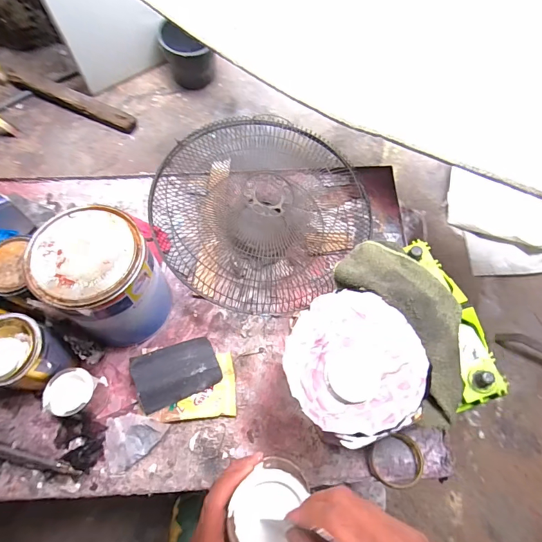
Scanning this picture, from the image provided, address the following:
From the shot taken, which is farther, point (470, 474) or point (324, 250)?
point (470, 474)

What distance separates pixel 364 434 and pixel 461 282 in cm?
132.6

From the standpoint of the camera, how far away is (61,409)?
1.908 feet

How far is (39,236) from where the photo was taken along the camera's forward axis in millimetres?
532

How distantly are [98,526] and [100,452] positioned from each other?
0.80 metres

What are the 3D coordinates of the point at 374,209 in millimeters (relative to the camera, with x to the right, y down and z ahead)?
(224, -133, 805)

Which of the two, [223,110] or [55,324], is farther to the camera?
[223,110]

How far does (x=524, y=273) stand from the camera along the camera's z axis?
60.11 inches

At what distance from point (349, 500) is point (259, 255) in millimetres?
538

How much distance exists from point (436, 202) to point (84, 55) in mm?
1727

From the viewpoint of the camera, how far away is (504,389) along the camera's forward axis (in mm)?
456

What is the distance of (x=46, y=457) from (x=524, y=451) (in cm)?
142.3

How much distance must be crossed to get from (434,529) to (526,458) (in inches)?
15.71

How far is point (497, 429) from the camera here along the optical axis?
4.256 feet

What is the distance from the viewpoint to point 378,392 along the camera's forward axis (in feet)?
1.36

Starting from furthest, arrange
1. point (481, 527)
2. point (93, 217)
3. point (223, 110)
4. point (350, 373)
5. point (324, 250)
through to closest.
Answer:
point (223, 110) > point (481, 527) > point (324, 250) > point (93, 217) > point (350, 373)

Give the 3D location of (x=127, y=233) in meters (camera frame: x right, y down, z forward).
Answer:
(-0.208, -0.055, 0.540)

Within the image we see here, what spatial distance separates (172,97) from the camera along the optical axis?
1889mm

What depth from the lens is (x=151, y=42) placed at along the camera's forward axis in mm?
1888

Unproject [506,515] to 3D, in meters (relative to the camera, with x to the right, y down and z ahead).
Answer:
(0.761, 0.790, 1.197)

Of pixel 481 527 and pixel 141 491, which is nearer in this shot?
pixel 141 491

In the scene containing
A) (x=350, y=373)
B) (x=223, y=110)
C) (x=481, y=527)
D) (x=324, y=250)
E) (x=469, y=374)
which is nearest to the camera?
(x=350, y=373)

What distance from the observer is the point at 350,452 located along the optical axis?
618 millimetres
